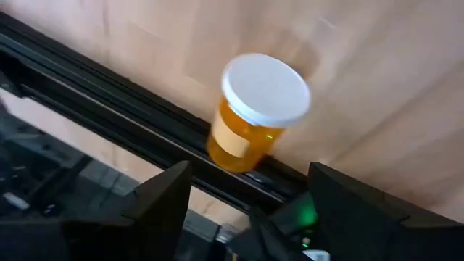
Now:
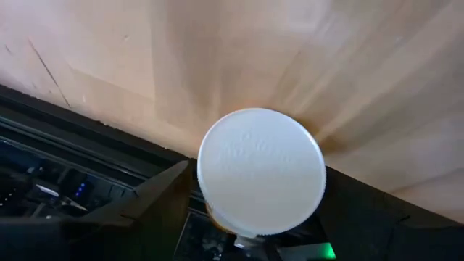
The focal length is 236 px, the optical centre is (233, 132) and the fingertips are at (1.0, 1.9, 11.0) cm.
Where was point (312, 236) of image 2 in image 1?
[292, 198]
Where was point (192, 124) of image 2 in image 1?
[210, 77]
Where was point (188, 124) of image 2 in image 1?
[207, 77]
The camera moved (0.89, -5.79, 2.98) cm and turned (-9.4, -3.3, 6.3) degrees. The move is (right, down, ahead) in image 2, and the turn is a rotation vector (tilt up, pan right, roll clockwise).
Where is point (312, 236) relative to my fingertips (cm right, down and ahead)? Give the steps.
In image 1: (292, 198)
Lens distortion: small
With the camera's turn undone = (292, 198) rotated by (9.4, 3.3, -6.3) degrees = (309, 151)
Shift in y = 151 − 236 = -85 px
Pixels from centre = 151 − 132 = 19 px
Depth = (focal length × move down − pixels from centre × move ahead) / shift = (236 × (-5.79) − 19 × 2.98) / (-85) = (-1366.44 − 56.62) / (-85) = -1423.06 / (-85) = 16.7 cm
Right of the camera = (x − centre x) × depth / focal length = (312 − 233) × 16.7 / 236 = 5.6 cm
Down from the camera = (y − centre y) × depth / focal length = (236 − 132) × 16.7 / 236 = 7.4 cm
Offset = (right, down, depth) − fingertips = (5.6, 7.4, 16.7) − (1.0, 1.9, 11.0) = (4.6, 5.5, 5.7) cm
Between the fingers? no
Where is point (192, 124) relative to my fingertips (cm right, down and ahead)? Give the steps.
In image 1: (210, 77)
Lens distortion: small
With the camera's turn undone = (210, 77) rotated by (9.4, 3.3, -6.3) degrees = (214, 37)
Shift in y = 37 − 124 = -87 px
Pixels from centre = 37 − 132 = -95 px
Depth = (focal length × move down − pixels from centre × move ahead) / shift = (236 × (-5.79) − (-95) × 2.98) / (-87) = (-1366.44 − (-283.1)) / (-87) = -1083.34 / (-87) = 12.5 cm
Right of the camera = (x − centre x) × depth / focal length = (192 − 233) × 12.5 / 236 = -2.2 cm
Down from the camera = (y − centre y) × depth / focal length = (124 − 132) × 12.5 / 236 = -0.4 cm
Offset = (right, down, depth) − fingertips = (-2.2, -0.4, 12.5) − (1.0, 1.9, 11.0) = (-3.2, -2.3, 1.5) cm
Between the fingers? no
